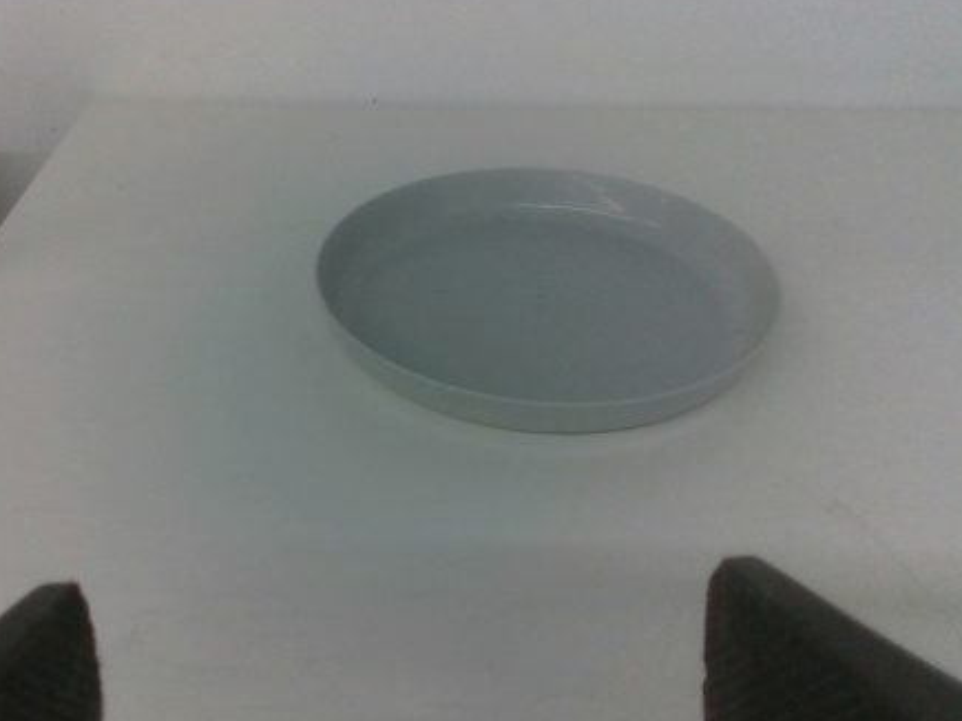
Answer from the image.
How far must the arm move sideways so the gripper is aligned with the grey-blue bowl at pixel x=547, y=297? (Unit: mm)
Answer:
Right 68 millimeters
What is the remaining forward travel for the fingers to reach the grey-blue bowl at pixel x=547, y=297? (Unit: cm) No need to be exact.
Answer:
Around 31 centimeters
